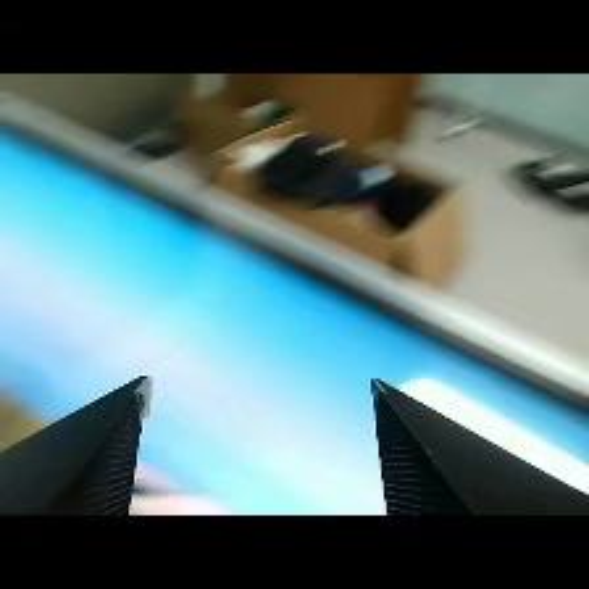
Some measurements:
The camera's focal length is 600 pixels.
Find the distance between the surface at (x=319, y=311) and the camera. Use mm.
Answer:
867 millimetres
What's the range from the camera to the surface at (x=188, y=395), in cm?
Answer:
71.3 centimetres
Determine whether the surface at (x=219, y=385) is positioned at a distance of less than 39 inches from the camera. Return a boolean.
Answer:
true
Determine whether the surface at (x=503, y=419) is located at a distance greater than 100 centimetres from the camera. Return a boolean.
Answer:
false
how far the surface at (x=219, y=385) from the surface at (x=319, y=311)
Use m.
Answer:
0.213 metres
